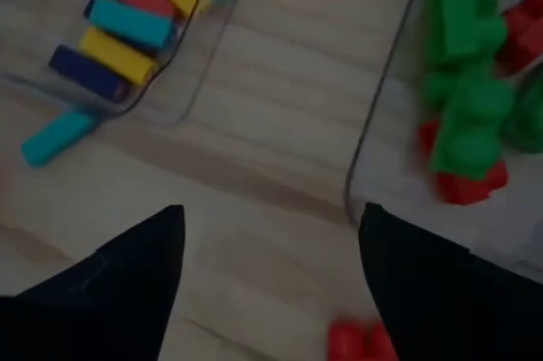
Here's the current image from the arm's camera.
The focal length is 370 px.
(1) Would the cyan block near (77, 123) be too wide for fingers opened to 4 cm? Yes or no?
Solution: No
(2) To place the cyan block near (77, 123) at the horizontal centre of the image, should we move it left or right?
Solution: right
